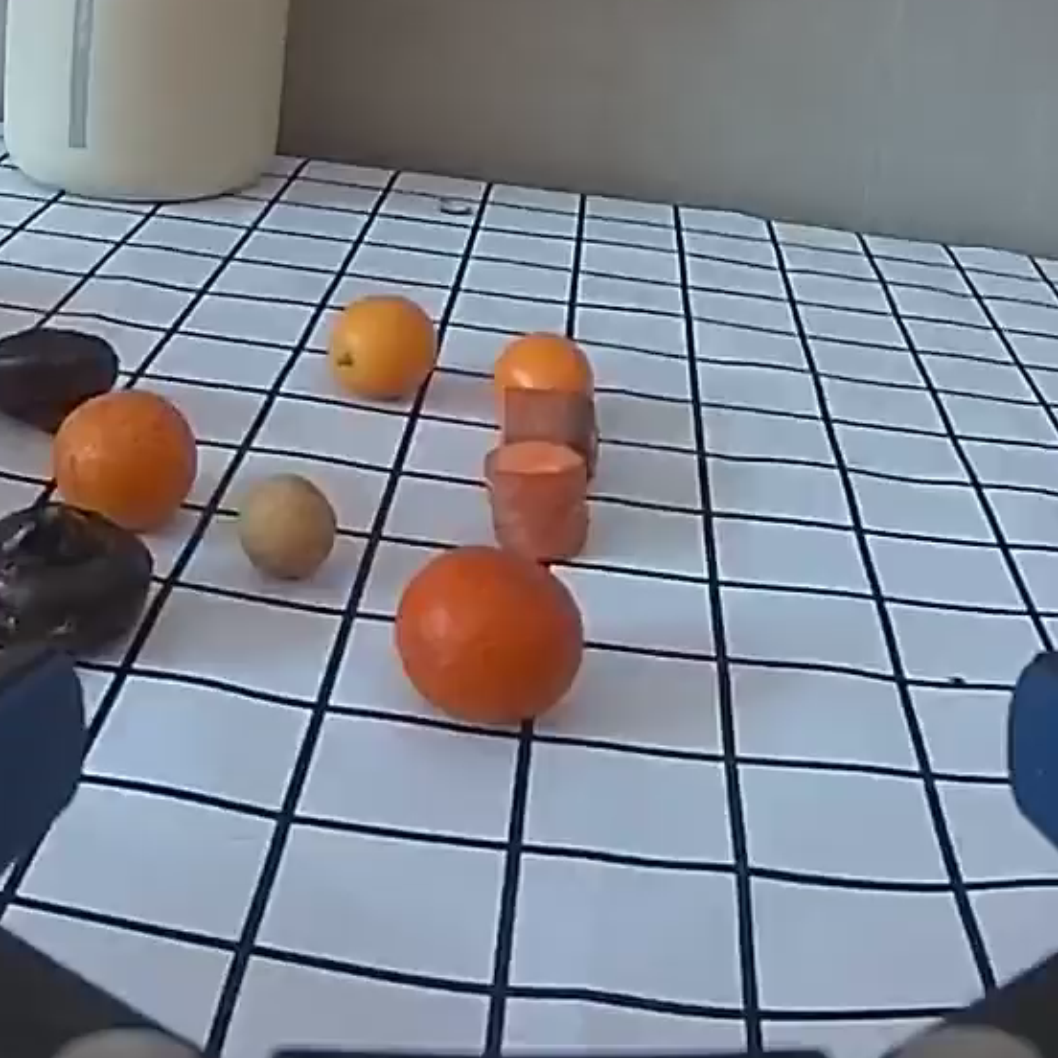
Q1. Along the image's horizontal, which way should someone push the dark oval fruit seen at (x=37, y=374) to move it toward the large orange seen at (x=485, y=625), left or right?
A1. Right.

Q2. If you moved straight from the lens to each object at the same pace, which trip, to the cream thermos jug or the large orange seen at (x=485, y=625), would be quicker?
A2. The large orange.

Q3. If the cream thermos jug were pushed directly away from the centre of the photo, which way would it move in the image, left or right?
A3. Left.

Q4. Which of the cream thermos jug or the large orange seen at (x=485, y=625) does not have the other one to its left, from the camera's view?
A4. The cream thermos jug.

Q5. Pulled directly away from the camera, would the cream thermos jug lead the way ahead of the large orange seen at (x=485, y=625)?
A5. Yes.

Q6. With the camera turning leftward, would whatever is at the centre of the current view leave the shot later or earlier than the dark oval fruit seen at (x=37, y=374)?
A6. Earlier.

